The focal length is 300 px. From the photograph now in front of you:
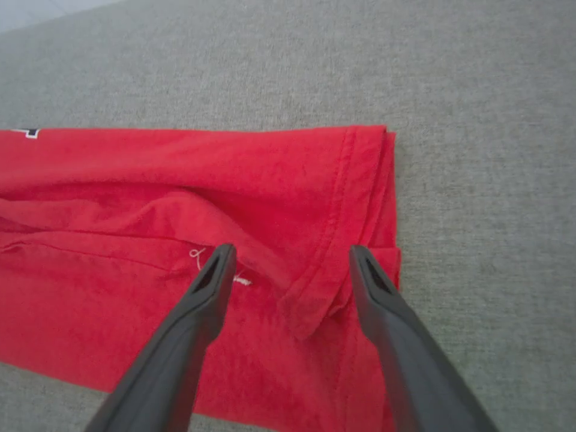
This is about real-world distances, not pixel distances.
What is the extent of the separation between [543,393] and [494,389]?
0.062 feet

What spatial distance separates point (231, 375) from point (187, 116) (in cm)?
16.3

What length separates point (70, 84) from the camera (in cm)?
25.1

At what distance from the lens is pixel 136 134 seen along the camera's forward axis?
187 mm

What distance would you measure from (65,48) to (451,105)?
35.2 cm

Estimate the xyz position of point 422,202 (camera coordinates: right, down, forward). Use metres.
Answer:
(0.066, -0.007, 0.145)

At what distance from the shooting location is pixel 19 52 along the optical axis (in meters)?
0.310

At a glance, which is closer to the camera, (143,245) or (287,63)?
(143,245)

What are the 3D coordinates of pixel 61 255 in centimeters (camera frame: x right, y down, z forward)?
(-12.5, 2.2, 16.2)

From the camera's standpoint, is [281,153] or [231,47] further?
[231,47]

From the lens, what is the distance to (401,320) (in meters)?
0.072

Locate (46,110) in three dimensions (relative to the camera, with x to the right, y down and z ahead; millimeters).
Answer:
(-197, -86, 239)

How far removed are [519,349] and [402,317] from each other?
0.086 m

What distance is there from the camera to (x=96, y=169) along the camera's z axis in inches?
6.77

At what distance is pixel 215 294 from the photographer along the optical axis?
8.1 cm

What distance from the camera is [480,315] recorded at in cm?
12.5

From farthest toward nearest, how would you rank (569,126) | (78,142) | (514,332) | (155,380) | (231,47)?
(231,47) → (78,142) → (569,126) → (514,332) → (155,380)

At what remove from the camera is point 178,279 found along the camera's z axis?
14.9cm

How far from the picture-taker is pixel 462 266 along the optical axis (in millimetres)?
132

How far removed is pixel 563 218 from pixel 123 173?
0.223 m

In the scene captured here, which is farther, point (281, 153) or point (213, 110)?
point (213, 110)

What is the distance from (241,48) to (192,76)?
43 mm

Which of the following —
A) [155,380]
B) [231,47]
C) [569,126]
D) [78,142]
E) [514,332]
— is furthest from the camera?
[231,47]
